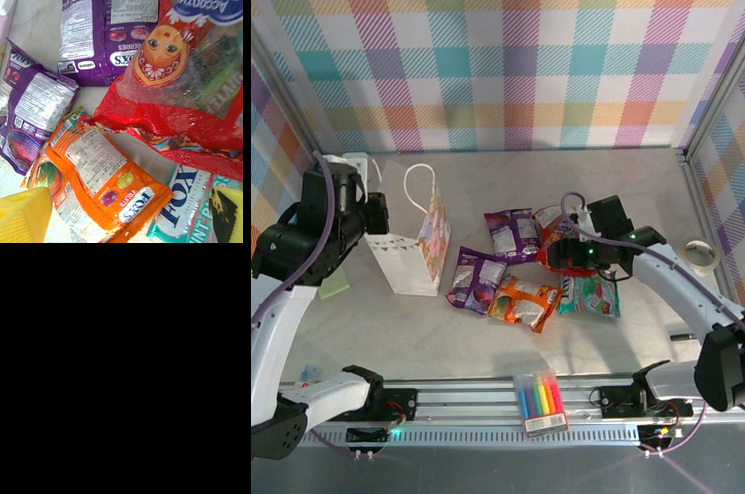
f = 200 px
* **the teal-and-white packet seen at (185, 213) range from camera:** 17 cm.
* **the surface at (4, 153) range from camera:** 29 cm.
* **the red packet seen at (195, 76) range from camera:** 13 cm.
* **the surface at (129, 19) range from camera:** 21 cm.
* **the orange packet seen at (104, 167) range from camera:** 20 cm.
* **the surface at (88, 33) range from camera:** 22 cm.
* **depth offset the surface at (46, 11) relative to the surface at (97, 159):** 8 cm.
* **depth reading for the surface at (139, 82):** 13 cm.
